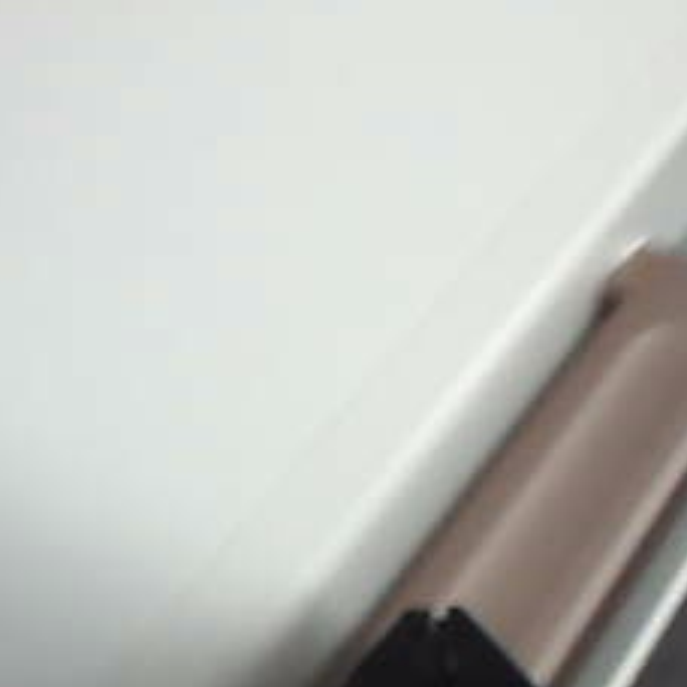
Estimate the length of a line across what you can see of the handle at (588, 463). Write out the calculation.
True span ≈ 2.5 cm
Opposite edges: (526, 422), (666, 515)
Apparent span = √((666 - 526)² + (515 - 422)²) = 168 px
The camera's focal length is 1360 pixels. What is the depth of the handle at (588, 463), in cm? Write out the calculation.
Depth = focal length · true span / apparent span = 1360 · 2.5 / 168 = 20.2 cm
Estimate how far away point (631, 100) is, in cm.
22.7
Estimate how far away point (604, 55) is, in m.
0.235
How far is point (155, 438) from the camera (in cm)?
18.5
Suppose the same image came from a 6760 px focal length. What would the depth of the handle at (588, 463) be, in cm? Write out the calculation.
Depth = focal length · true span / apparent span = 6760 · 2.5 / 168 = 100.6 cm
